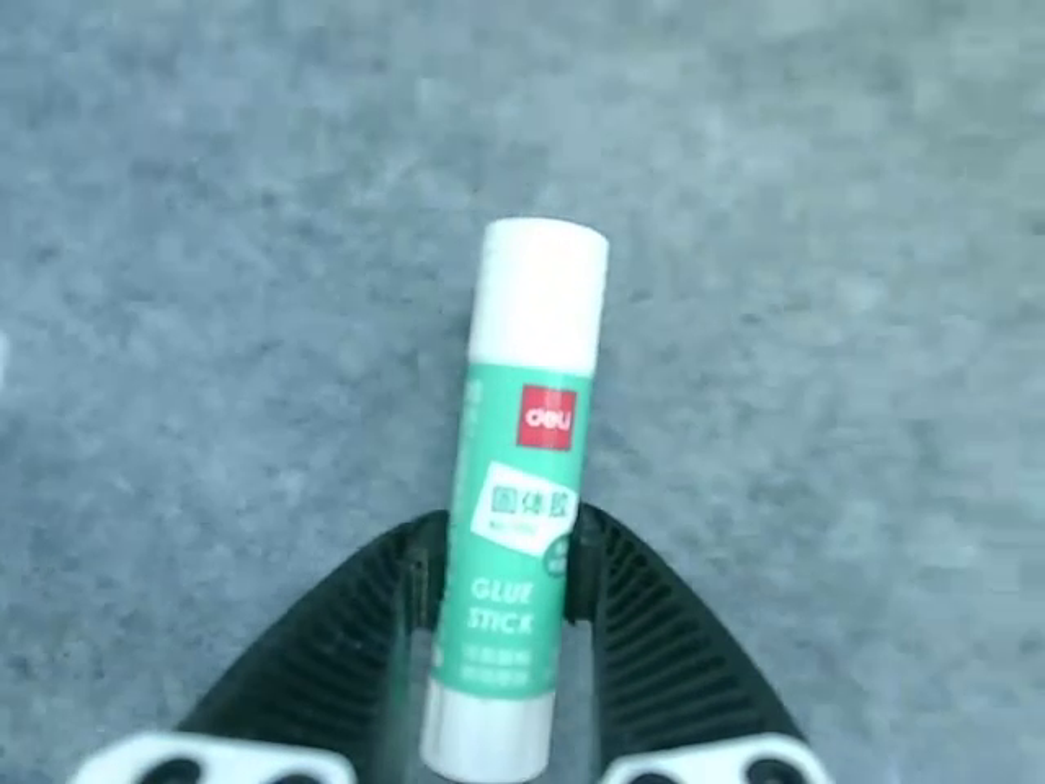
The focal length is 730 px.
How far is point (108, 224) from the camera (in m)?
0.146
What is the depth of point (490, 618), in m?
0.115
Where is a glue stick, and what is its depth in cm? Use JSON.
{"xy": [542, 270], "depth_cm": 11.6}
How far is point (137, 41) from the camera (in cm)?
14.3
